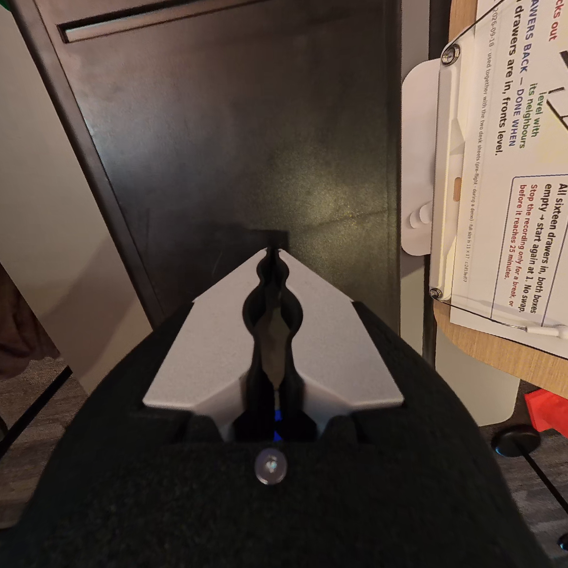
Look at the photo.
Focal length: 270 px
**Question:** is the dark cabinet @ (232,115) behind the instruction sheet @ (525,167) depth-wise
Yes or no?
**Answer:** no

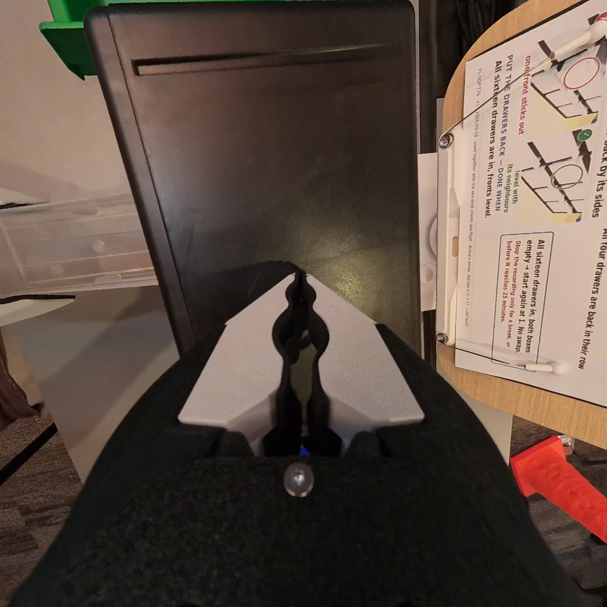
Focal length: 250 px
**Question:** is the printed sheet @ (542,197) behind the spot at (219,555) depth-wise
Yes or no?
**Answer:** yes

